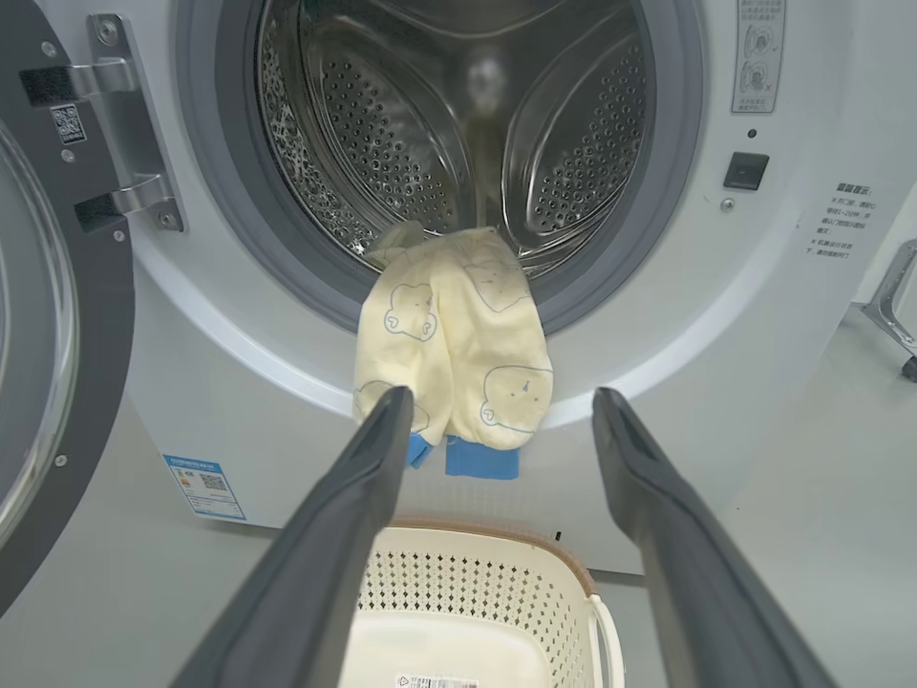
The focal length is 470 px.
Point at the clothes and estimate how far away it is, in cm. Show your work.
Position in the image: (455, 354)
Endpoints: (359, 331), (544, 342)
Size in pixels = sqrt((544 - 359)**2 + (342 - 331)**2) = 185 px
Real size ~ 14.3 cm
Distance = focal length * real size / size in pixels = 470 * 14.3 / 185 = 36.3 cm
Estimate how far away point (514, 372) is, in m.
0.367
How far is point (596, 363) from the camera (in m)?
0.377
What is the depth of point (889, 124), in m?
0.249
